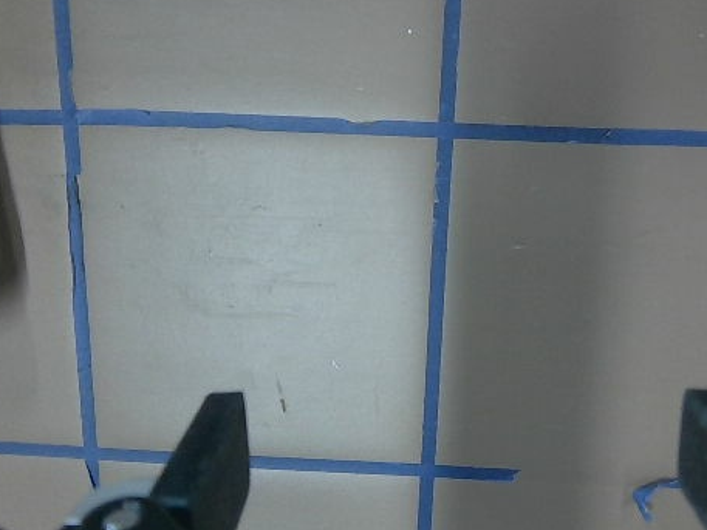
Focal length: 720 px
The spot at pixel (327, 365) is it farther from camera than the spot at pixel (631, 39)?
yes
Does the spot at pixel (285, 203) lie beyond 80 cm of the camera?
no
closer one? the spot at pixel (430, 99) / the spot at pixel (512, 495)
spot at pixel (430, 99)
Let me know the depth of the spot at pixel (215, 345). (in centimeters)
49.8
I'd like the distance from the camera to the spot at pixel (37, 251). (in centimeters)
49.2
